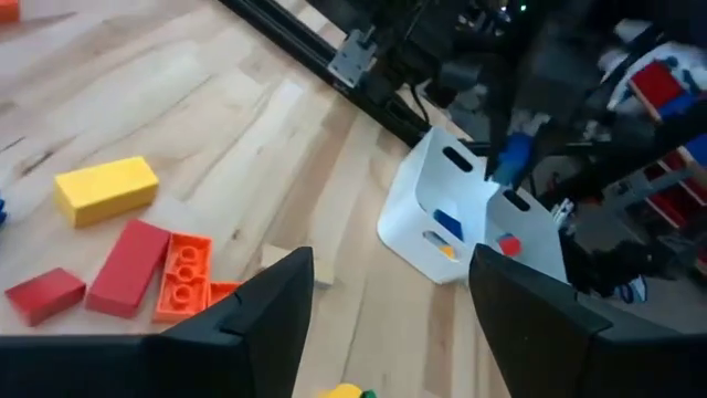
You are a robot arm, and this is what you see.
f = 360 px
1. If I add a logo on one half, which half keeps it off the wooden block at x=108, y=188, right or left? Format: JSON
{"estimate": "right"}
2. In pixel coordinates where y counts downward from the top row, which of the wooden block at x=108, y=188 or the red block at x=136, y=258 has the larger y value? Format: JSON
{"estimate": "the red block"}
